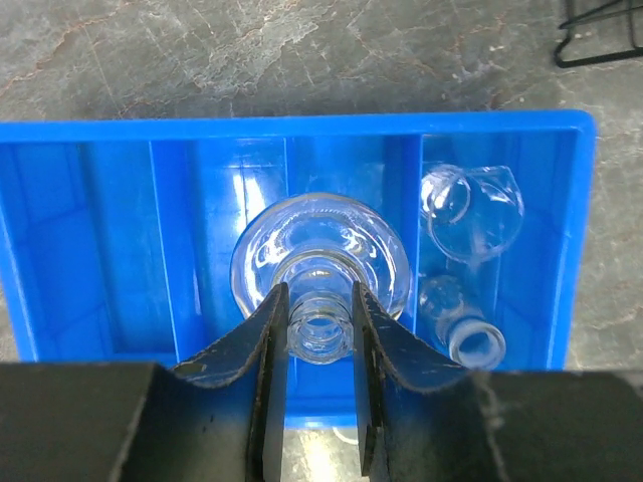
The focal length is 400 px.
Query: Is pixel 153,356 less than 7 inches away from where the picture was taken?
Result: nope
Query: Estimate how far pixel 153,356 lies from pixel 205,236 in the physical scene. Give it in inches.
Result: roughly 4.7 inches
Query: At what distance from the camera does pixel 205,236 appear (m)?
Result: roughly 0.311 meters
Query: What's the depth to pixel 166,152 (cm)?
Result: roughly 25.8 centimeters
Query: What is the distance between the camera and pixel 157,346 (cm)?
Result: roughly 33.7 centimeters
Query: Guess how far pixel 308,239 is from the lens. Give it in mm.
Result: roughly 159 millimeters
